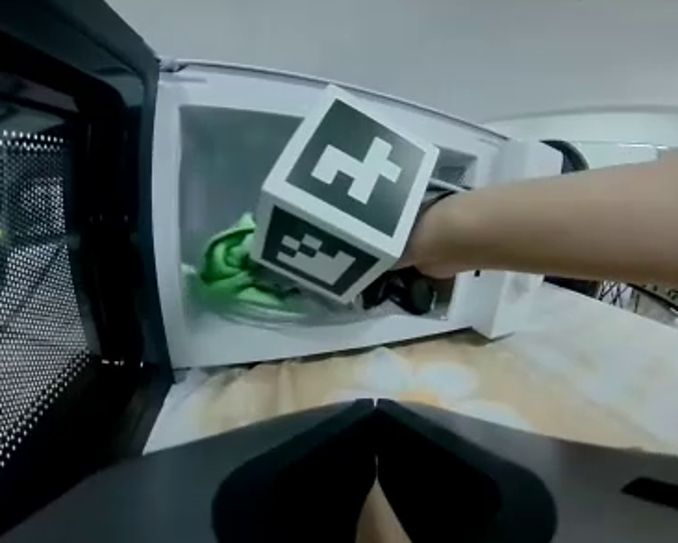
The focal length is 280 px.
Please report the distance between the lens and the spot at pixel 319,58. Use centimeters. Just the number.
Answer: 360
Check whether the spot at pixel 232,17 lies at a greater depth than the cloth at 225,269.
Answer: yes
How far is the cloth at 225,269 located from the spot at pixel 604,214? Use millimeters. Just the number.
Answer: 271
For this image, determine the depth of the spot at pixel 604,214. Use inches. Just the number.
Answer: 4
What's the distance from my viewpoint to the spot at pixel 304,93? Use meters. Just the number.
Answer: 0.19
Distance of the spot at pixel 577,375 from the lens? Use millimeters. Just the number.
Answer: 251
